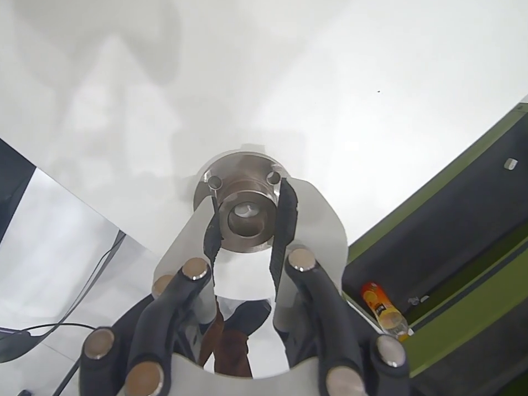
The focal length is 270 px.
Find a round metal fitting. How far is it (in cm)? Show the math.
Pixel: (245, 181)
Edge pixels: (225, 248), (248, 151)
Apparent span = √((248 - 225)² + (248 - 151)²) = 100 px
Real span ≈ 4.9 cm
Distance = focal length · real span / apparent span = 270 · 4.9 / 100 = 13.2 cm
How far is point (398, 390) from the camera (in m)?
0.060
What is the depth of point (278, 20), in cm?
11.4
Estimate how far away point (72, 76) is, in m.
0.123
